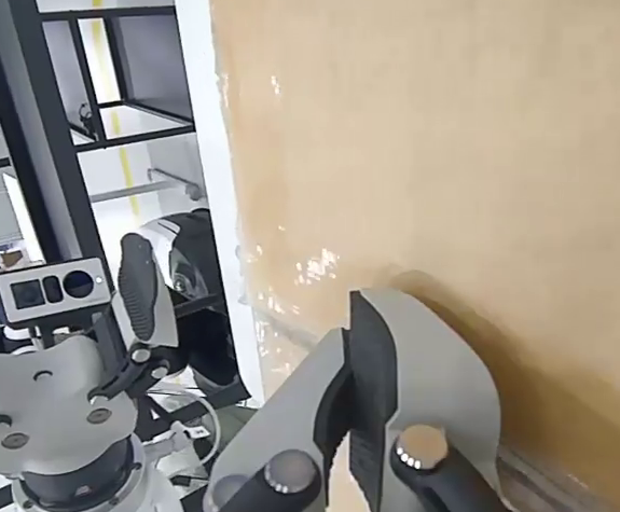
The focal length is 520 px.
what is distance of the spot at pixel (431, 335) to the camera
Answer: The estimated depth of the spot at pixel (431, 335) from the camera is 98 mm.
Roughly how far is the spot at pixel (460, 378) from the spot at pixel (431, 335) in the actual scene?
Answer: The estimated distance from the spot at pixel (431, 335) to the spot at pixel (460, 378) is 11 mm.
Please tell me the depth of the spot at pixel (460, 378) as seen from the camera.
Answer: The camera is separated from the spot at pixel (460, 378) by 90 mm.
